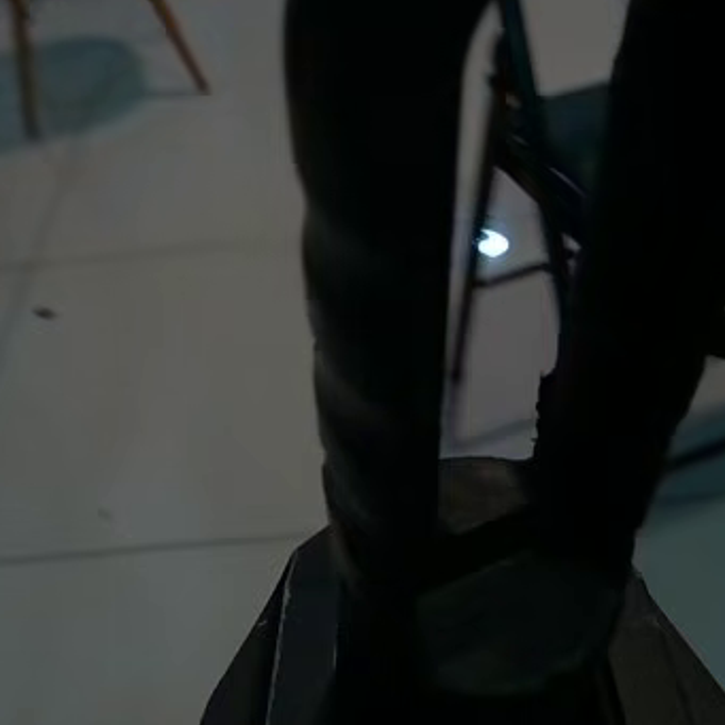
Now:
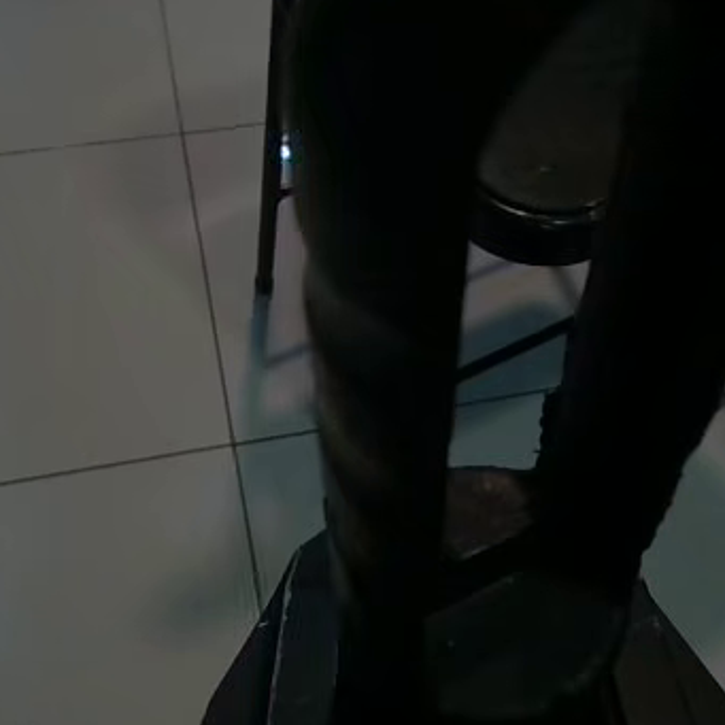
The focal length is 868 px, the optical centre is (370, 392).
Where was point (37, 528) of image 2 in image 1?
[225, 590]
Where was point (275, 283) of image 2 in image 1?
[465, 372]
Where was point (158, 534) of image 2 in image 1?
hidden
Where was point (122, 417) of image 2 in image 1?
[310, 492]
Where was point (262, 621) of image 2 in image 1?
on the gripper
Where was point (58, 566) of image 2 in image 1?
[241, 629]
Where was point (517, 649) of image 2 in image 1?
on the gripper
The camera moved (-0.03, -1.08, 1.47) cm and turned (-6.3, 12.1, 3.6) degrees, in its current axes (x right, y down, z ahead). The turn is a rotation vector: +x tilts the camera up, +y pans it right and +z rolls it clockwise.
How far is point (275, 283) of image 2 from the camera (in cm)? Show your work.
Same point in image 1: (465, 372)
Lens distortion: small
With the camera's turn undone = (465, 372) rotated by (6.3, -12.1, -3.6) degrees = (276, 275)
Disparity in y = 275 - 283 = -8 px, too small to triangulate
Depth by eye ~ 104.8 cm
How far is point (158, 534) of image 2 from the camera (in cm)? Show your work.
Same point in image 1: hidden, so can't triangulate
Depth by eye ~ 84.5 cm
